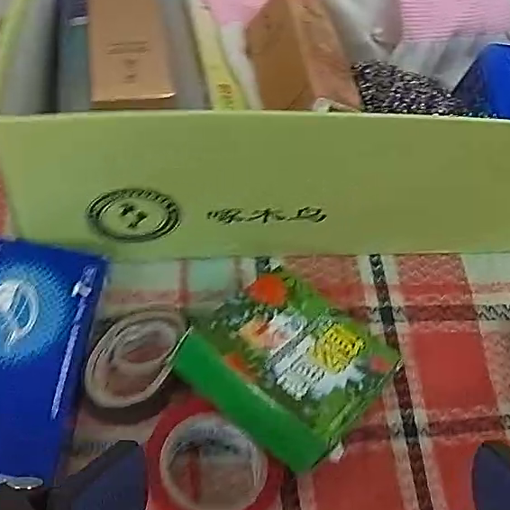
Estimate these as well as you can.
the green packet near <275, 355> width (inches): 2.4
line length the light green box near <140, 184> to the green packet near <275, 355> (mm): 76
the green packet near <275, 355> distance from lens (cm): 22.5
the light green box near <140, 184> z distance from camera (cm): 22.7
